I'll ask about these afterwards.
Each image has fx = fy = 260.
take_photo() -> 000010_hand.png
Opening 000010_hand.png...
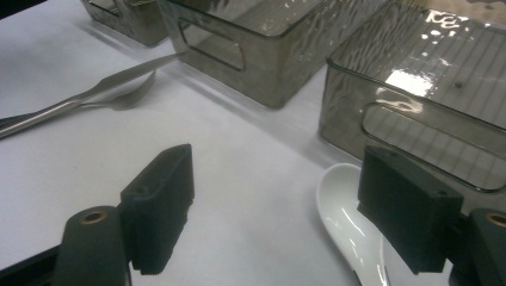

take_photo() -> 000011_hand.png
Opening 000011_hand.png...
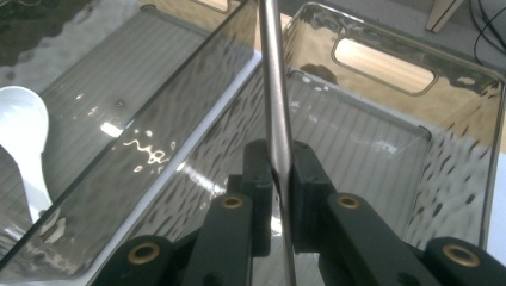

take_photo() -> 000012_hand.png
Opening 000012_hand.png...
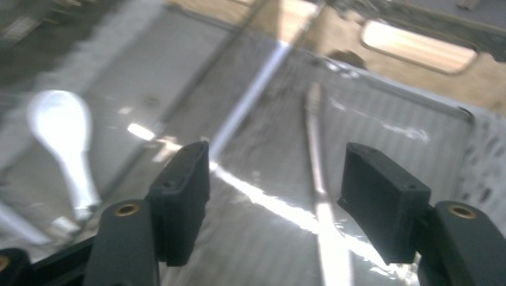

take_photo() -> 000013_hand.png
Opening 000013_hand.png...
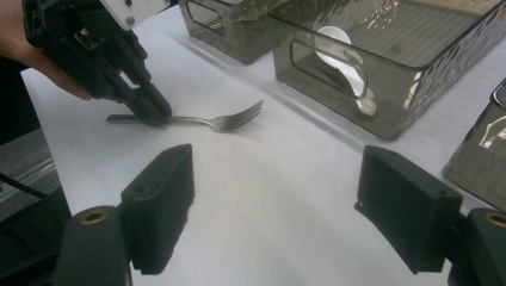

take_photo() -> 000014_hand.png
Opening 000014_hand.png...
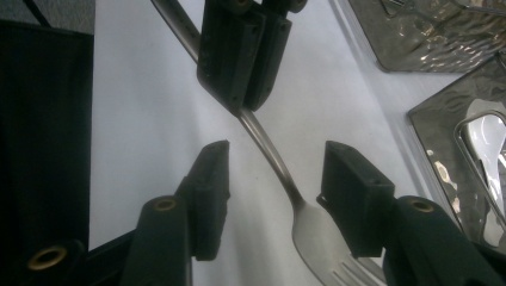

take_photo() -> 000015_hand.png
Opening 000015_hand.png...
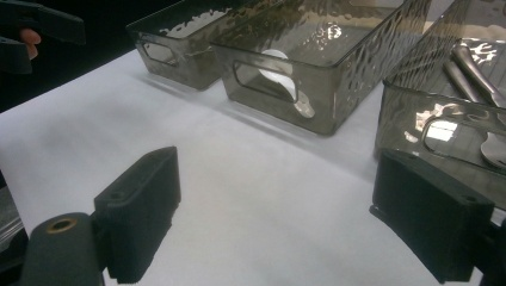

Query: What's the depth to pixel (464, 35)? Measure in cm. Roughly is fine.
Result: 33 centimeters.
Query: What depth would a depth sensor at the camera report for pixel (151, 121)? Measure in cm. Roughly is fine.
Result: 33 centimeters.
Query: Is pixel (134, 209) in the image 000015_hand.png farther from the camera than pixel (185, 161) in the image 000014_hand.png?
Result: No.
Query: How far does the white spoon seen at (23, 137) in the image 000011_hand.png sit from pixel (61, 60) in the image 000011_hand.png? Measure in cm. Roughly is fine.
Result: 9 centimeters.
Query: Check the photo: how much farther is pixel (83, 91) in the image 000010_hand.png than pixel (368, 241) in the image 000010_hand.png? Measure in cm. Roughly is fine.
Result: 12 centimeters.
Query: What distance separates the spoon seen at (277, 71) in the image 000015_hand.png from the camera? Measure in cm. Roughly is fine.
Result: 24 centimeters.
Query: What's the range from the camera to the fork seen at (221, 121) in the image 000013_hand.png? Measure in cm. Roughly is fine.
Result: 27 centimeters.
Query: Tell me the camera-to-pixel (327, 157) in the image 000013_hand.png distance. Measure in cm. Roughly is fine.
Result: 22 centimeters.
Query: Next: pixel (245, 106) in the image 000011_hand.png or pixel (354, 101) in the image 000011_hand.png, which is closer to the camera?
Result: Pixel (245, 106) in the image 000011_hand.png.
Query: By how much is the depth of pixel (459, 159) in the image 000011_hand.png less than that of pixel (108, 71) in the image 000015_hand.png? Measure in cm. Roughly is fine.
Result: 29 centimeters.
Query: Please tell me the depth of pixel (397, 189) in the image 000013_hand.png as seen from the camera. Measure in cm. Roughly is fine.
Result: 8 centimeters.
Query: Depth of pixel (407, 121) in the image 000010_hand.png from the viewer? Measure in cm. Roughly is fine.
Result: 22 centimeters.
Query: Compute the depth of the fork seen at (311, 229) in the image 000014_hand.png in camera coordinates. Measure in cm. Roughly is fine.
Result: 9 centimeters.
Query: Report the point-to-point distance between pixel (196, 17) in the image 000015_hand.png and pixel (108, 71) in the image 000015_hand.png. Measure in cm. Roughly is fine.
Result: 19 centimeters.
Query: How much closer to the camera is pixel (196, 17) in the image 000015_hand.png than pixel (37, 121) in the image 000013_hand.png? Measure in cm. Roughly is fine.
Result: 75 centimeters.
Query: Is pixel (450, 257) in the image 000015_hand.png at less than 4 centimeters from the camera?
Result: No.
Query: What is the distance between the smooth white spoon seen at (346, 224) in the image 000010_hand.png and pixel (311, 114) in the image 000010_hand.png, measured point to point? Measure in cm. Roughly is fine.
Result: 10 centimeters.
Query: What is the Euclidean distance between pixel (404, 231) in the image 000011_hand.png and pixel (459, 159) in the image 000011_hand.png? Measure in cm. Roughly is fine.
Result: 7 centimeters.
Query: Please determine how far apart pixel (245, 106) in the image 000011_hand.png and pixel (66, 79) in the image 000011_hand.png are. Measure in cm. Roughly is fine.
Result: 19 centimeters.
